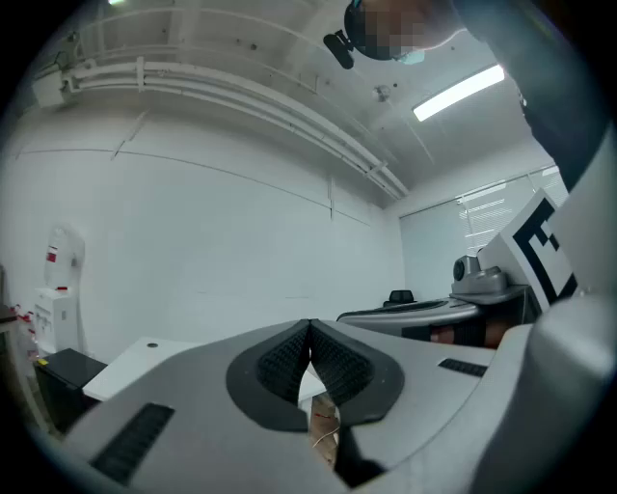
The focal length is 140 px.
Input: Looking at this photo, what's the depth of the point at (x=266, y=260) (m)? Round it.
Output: 1.24 meters
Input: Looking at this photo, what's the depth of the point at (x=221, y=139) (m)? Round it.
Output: 1.19 meters
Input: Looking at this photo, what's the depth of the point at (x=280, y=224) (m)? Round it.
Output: 1.37 meters
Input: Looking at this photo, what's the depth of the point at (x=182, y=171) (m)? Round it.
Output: 0.96 meters
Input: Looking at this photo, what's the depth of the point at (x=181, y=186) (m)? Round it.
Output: 0.95 meters
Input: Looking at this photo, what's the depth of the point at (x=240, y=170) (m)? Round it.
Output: 1.26 meters
